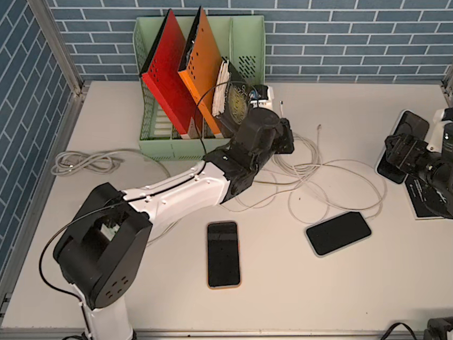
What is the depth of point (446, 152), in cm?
62.7
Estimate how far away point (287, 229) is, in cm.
92.6
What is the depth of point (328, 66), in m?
1.224
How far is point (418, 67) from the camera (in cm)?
123.6
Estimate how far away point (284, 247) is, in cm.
89.5
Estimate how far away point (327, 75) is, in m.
1.253
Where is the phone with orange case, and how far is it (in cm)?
(222, 237), 89.1 cm
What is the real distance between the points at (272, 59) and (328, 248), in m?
0.577
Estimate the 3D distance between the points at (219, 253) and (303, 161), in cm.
33.1
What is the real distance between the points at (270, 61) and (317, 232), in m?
0.535
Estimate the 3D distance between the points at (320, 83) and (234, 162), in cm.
67.3
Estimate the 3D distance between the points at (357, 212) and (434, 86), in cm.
54.5
